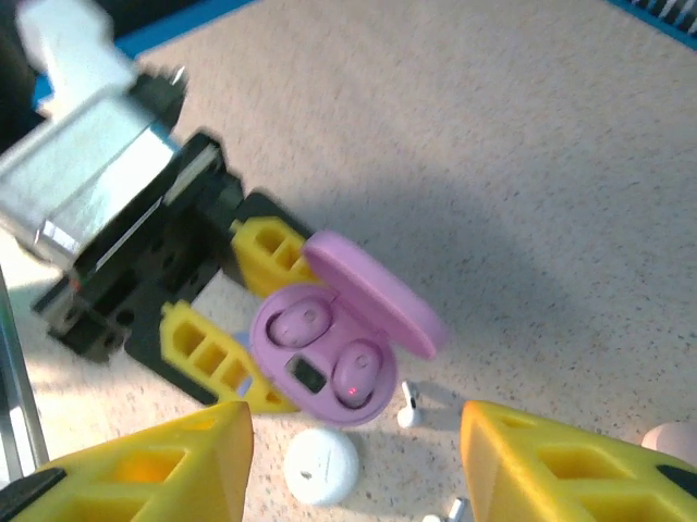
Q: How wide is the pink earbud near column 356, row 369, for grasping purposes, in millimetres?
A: 15 mm
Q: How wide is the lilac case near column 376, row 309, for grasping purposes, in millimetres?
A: 54 mm
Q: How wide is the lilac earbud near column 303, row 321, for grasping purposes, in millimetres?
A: 15 mm
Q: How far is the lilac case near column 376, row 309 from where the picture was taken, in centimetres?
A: 14.1 cm
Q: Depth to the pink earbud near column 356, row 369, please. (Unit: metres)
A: 0.148 m
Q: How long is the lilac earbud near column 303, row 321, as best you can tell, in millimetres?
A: 23 mm
